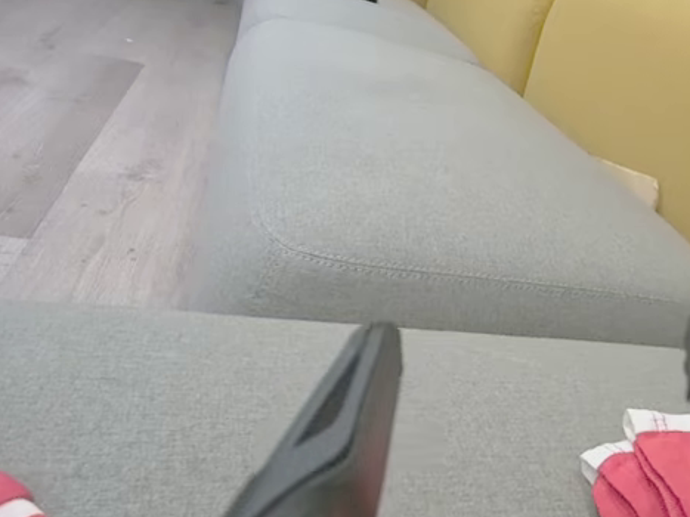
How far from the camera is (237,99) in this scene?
1.08 metres

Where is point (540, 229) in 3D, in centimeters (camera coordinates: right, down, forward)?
(19.8, -3.0, 72.6)

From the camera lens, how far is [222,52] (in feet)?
9.05

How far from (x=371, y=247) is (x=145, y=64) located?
74.90 inches

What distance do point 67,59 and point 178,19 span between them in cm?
95.4

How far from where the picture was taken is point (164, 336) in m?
0.42

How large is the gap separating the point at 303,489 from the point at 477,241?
62.3 centimetres

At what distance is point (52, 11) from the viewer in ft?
9.04

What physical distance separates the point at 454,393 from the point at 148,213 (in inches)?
44.37

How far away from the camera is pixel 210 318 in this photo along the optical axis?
455mm

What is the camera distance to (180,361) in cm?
39.6

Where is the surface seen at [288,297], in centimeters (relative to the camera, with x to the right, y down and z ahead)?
(-4.4, 3.3, 63.5)

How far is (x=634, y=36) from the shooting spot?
118.8cm

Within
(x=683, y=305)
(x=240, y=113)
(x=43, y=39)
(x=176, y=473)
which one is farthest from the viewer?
(x=43, y=39)

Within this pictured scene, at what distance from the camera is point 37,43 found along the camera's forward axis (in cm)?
232.8

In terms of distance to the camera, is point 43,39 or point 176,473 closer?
point 176,473

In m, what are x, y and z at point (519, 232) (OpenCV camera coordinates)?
(0.173, -0.027, 0.713)

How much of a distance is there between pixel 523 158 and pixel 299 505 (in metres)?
0.90

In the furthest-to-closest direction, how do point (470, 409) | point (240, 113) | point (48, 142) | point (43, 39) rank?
point (43, 39) → point (48, 142) → point (240, 113) → point (470, 409)

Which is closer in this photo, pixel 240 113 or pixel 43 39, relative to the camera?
pixel 240 113

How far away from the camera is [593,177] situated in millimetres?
944

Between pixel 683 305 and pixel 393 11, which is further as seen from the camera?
pixel 393 11

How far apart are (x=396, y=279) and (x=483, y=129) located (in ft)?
1.46
